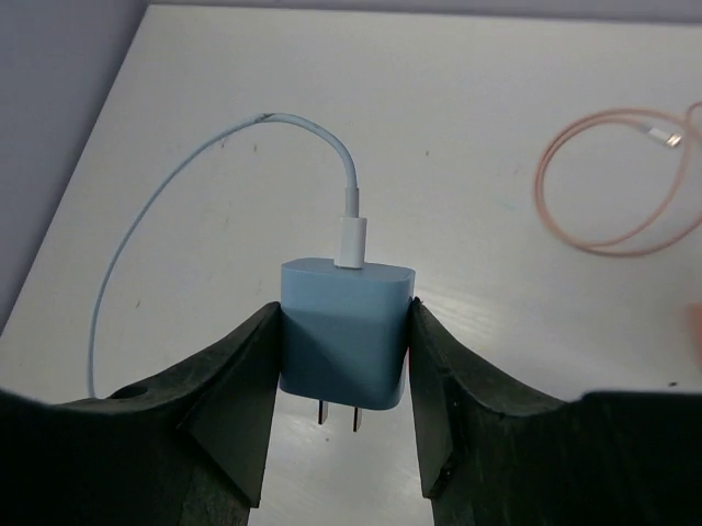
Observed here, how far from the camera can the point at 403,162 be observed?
0.405 metres

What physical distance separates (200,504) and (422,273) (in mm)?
311

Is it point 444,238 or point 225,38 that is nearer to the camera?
point 444,238

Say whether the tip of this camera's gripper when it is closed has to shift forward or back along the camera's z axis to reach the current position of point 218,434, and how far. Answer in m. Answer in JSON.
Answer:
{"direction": "back", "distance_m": 0.069}

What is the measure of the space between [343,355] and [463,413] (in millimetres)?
70

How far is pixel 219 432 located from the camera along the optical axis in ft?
0.267

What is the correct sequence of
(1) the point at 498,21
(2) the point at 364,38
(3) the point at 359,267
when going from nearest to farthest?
1. (3) the point at 359,267
2. (1) the point at 498,21
3. (2) the point at 364,38

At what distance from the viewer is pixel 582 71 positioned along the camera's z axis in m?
0.360

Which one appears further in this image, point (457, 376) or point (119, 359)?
point (119, 359)

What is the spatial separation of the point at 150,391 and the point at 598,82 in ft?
1.317

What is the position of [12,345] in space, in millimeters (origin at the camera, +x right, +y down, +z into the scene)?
(-456, 112, 560)

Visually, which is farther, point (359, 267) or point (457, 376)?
point (359, 267)

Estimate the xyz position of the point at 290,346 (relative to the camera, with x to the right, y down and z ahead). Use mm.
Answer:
(-22, 27, 137)

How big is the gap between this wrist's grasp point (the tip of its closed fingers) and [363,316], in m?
0.020

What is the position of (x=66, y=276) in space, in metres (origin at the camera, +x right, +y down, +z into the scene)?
(-0.380, 0.021, 0.552)

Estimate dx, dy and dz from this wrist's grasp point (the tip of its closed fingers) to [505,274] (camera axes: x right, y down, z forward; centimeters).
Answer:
(12.2, -0.7, 19.8)

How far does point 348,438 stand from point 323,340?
0.861ft

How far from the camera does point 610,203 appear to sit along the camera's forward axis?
329 millimetres

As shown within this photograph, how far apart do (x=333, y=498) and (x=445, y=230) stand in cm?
24.5

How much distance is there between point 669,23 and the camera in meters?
0.342

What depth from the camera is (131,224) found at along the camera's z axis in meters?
0.529

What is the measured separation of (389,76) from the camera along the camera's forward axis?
0.432m

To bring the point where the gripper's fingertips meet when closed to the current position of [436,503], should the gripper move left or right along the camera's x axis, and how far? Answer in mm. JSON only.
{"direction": "right", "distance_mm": 21}

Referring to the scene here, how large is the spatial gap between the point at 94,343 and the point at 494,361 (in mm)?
450

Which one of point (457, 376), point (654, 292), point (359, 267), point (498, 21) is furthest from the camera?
point (498, 21)

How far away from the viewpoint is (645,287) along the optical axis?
30.8cm

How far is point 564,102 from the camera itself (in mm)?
360
